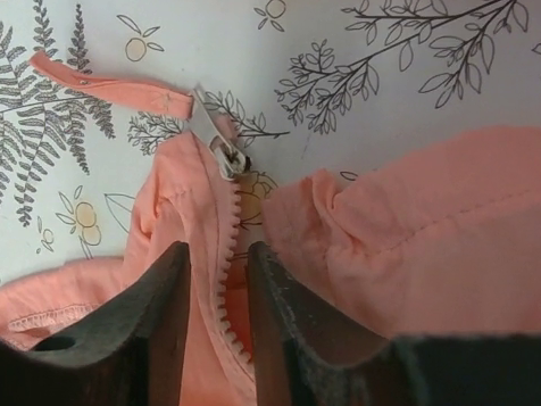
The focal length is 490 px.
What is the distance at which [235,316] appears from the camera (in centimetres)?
15.8

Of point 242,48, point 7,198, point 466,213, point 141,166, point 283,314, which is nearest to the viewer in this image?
point 283,314

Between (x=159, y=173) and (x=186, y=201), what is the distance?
1.5 centimetres

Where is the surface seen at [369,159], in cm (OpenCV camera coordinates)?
(2.7, -1.2, 13.9)

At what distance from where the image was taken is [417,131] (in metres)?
0.133

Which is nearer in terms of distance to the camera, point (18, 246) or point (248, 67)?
point (248, 67)

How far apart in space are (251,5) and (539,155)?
8.6cm

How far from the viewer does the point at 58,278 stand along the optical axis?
7.52 inches

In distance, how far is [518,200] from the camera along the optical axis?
10.5 cm

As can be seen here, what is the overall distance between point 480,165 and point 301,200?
0.049m

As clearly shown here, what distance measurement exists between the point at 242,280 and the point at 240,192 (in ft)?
0.093

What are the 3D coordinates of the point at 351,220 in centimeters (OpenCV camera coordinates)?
(2.1, 0.4, 13.0)

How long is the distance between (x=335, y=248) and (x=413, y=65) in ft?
0.169

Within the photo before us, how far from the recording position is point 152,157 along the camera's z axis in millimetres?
168

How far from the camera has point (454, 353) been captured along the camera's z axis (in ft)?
0.113

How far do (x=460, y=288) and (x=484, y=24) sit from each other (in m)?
0.063

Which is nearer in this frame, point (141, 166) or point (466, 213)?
point (466, 213)

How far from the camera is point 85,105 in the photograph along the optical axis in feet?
0.575

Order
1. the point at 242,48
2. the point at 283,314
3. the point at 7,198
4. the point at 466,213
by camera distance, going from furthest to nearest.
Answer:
the point at 7,198 > the point at 242,48 > the point at 466,213 > the point at 283,314

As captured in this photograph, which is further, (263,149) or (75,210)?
(75,210)

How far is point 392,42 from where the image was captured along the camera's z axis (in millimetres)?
131

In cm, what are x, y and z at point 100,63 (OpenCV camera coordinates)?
(-6.1, -5.0, 16.9)

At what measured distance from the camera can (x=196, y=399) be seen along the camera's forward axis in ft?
0.532
